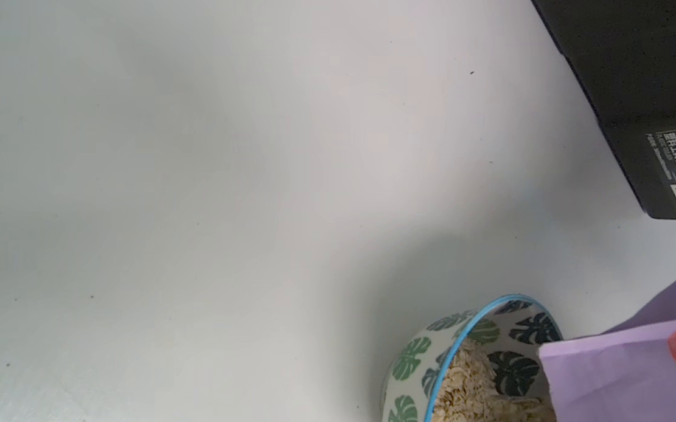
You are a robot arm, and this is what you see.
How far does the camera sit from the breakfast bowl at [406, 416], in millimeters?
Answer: approx. 185 millimeters
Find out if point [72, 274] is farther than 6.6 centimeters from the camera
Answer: yes
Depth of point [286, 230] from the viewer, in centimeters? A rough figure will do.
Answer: approx. 19 centimeters
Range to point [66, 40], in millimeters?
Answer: approx. 134 millimeters
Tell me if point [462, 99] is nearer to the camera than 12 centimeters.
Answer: no
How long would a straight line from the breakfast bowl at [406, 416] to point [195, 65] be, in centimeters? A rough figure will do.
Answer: approx. 17 centimeters
